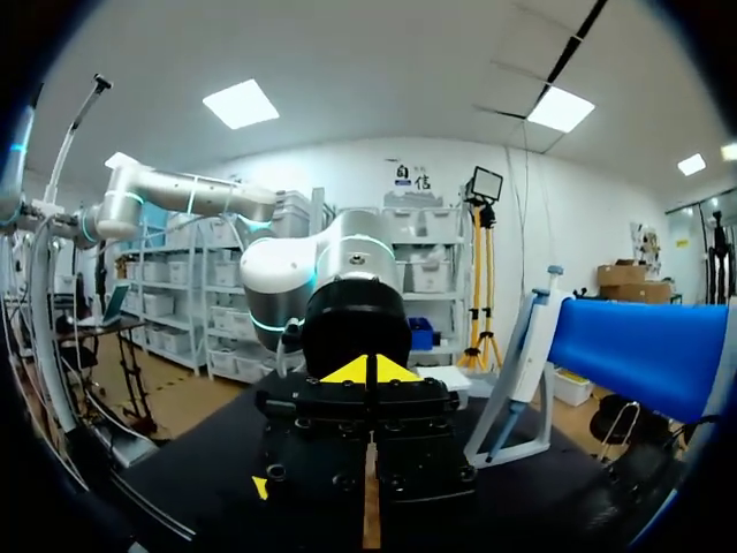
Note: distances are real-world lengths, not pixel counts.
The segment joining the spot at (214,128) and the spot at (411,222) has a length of 234cm.
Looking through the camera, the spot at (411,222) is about 185cm away.
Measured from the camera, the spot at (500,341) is 219cm away.
